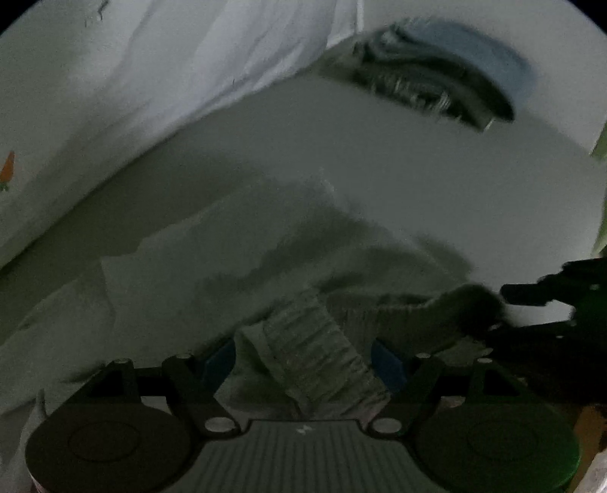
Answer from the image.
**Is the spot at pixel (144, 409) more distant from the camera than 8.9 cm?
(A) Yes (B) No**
B

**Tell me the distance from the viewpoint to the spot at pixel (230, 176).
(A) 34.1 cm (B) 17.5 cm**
A

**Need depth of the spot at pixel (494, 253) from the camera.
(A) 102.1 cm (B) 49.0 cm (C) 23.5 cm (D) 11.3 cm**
C

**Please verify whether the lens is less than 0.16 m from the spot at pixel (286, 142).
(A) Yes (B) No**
B

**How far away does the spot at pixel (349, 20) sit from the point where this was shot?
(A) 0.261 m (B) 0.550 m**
B

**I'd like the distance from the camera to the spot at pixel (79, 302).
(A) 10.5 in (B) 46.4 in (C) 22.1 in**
A

